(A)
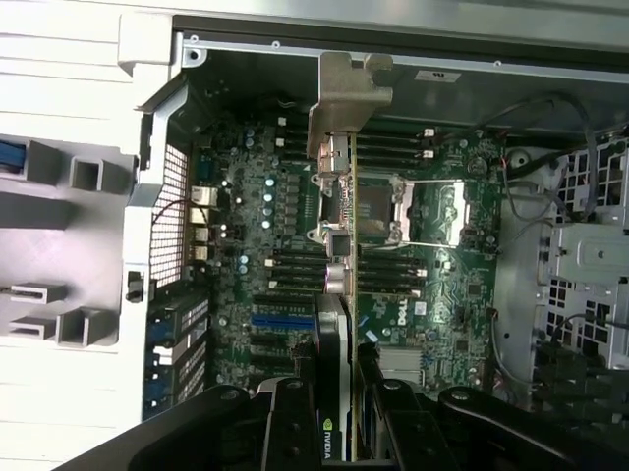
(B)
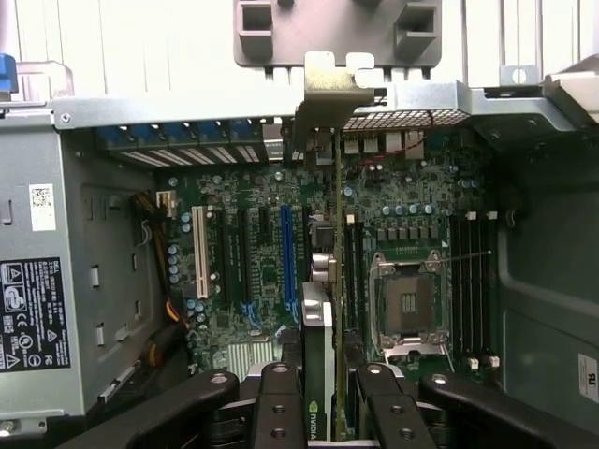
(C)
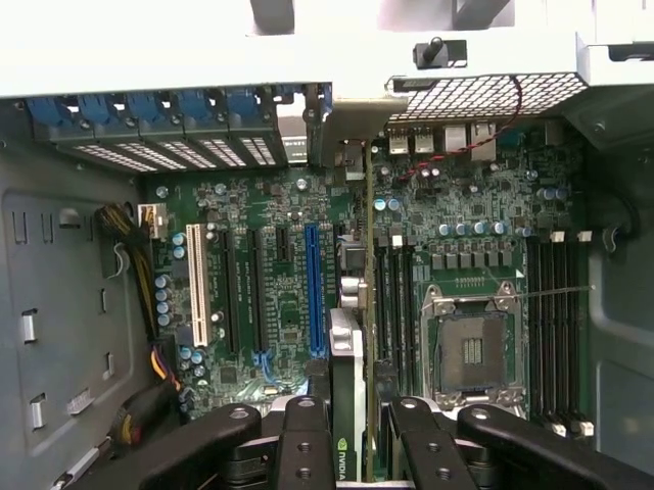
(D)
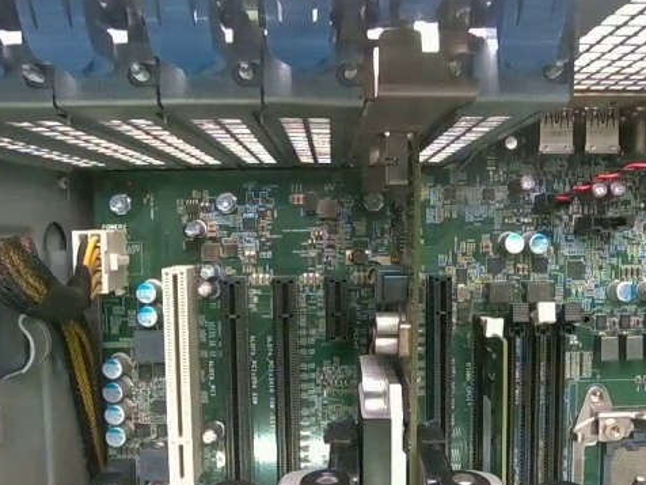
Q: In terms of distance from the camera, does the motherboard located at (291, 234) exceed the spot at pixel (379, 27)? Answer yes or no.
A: yes
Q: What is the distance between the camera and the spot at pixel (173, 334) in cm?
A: 20.4 centimeters
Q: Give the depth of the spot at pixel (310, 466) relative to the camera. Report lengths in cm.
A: 21.5 centimeters
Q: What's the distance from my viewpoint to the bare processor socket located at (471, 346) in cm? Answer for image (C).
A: 29.8 centimeters
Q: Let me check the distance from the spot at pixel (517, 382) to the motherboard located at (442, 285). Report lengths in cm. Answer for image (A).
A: 13.0 centimeters
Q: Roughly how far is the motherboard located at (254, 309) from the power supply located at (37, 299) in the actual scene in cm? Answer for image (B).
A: 18.5 centimeters
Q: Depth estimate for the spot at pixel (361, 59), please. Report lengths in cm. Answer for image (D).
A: 10.5 centimeters
